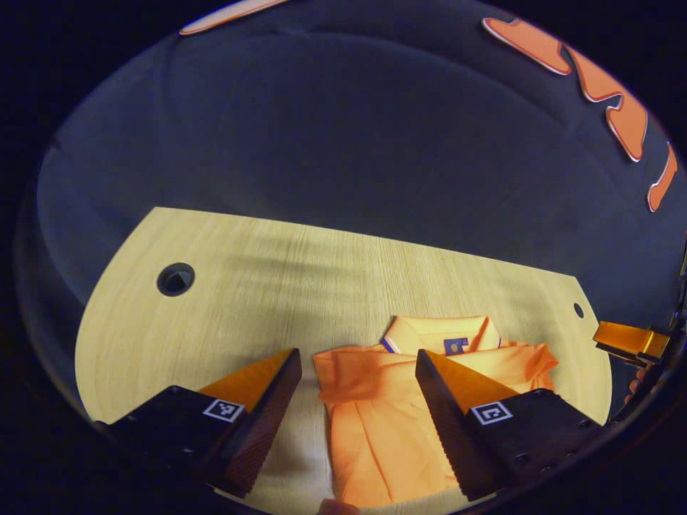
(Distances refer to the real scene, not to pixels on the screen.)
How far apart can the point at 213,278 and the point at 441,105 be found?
0.354 meters

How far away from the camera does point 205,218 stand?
34.3cm

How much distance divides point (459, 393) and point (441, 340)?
185mm

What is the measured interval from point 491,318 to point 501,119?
0.320m

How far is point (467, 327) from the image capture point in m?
0.267

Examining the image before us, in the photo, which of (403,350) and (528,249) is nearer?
(403,350)

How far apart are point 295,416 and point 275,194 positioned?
0.313m

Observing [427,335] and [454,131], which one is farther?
[427,335]

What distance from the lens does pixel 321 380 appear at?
196 mm

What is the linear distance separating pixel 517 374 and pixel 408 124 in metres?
0.388

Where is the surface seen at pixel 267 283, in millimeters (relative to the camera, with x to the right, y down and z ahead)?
(-97, 37, 279)

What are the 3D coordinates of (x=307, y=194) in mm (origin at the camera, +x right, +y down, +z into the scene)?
(-51, -99, 306)

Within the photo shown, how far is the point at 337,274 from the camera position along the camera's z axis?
0.311m

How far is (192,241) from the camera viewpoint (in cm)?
30.2

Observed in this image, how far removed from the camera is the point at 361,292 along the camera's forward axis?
0.296 m

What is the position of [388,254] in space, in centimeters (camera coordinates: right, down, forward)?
(7.2, -0.5, 35.8)

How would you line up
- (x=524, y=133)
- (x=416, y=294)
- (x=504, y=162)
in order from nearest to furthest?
1. (x=524, y=133)
2. (x=504, y=162)
3. (x=416, y=294)

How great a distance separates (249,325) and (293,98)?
0.287 meters

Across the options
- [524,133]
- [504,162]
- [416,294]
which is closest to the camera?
[524,133]

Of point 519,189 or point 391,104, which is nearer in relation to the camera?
point 391,104

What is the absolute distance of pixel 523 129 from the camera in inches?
6.46

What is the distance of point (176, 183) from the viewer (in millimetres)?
278

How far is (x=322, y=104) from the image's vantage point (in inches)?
7.58
